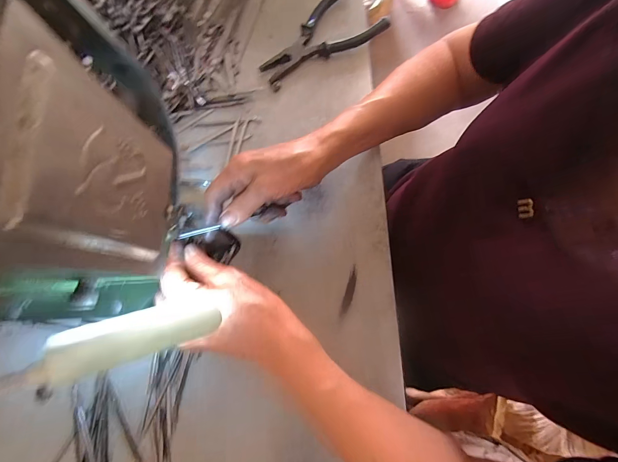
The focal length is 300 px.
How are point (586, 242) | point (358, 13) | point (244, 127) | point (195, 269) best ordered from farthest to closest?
point (358, 13) > point (244, 127) > point (195, 269) > point (586, 242)

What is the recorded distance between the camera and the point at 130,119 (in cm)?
16.7

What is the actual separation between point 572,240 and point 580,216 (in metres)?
0.014

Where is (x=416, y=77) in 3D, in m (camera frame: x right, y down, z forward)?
(0.115, -0.164, 0.313)

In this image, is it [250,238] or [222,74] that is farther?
[222,74]

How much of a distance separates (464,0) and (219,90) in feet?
5.421

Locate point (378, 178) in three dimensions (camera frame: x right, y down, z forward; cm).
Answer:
(8.5, -6.4, 36.5)

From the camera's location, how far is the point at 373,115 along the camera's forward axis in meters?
0.300

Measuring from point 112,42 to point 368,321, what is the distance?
0.323 meters

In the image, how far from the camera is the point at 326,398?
0.733 ft

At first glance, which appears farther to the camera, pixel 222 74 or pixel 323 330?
pixel 222 74

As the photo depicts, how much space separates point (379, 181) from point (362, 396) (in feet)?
0.761

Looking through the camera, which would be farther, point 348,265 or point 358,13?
point 358,13

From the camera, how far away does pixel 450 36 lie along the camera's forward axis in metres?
0.323

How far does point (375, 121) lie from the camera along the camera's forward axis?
0.999 feet

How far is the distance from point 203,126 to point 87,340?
0.975 ft

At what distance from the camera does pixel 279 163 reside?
264 millimetres

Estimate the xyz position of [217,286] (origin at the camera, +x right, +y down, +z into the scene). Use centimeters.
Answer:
(-7.1, 4.3, 23.5)

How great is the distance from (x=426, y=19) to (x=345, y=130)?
1533 mm

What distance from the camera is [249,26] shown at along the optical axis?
414 millimetres

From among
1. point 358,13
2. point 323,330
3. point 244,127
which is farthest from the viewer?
point 358,13

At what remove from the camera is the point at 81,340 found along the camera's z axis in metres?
0.151

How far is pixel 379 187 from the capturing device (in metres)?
0.362
